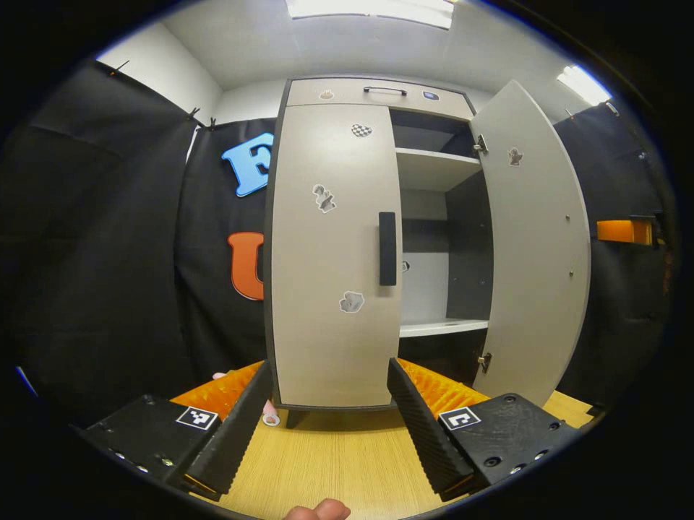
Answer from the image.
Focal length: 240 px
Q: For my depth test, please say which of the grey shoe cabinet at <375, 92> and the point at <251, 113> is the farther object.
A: The point at <251, 113>.
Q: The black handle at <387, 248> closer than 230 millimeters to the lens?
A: No.
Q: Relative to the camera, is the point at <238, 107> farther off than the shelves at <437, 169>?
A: Yes.
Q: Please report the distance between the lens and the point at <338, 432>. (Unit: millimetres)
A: 461 millimeters.
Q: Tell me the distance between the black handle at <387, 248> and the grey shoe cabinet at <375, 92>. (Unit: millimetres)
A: 470 millimeters.
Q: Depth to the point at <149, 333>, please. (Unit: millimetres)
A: 552 millimeters.
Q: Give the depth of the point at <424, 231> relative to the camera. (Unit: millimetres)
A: 753 millimeters.
